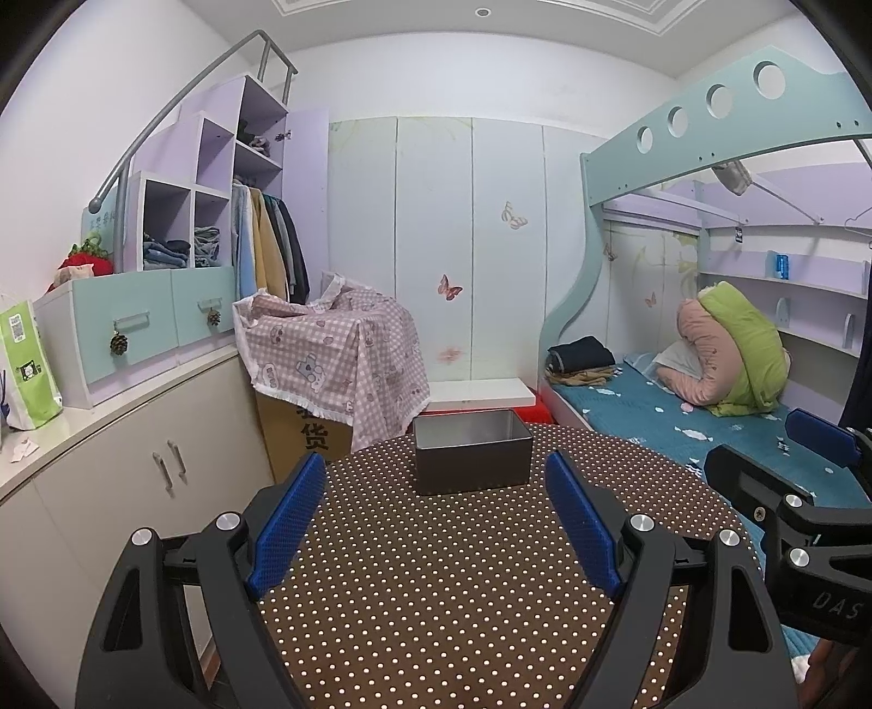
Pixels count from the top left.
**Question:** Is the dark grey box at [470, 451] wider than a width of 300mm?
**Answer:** Nope.

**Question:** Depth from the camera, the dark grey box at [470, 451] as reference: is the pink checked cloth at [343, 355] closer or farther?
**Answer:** Farther.

